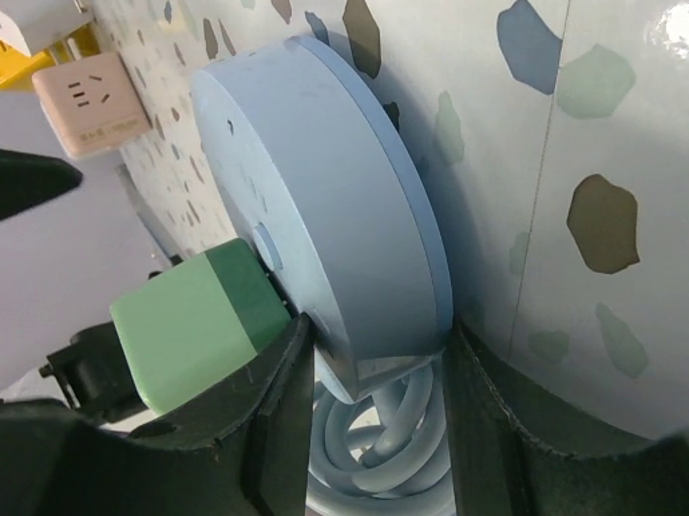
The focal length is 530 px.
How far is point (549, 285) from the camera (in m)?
0.11
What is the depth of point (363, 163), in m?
0.11
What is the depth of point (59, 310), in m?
0.74
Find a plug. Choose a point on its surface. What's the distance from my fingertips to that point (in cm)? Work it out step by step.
Where the fingertips would meet: at (383, 330), depth ≈ 14.9 cm
Plug: at (87, 95), depth ≈ 35.2 cm
Forward = object depth - fingertip depth = 35.2 - 14.9 = 20.3 cm
Right of the fingertips ≈ -20.2 cm
Down from the fingertips ≈ -13.4 cm
Total distance = √(forward² + right² + down²) = √(20.3² + (-20.2)² + (-13.4)²) = 31.6 cm
